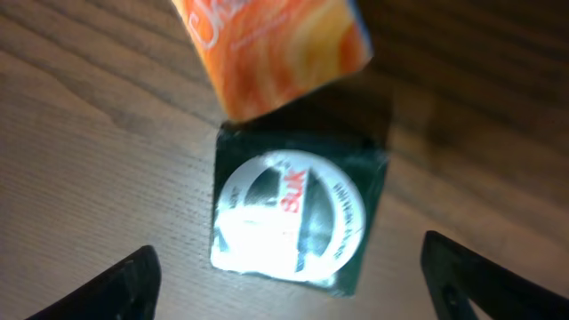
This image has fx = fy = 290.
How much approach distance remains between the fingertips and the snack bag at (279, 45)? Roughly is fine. About 2 cm
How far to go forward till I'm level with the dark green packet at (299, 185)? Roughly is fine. About 2 cm
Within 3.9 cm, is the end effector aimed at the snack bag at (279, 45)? No
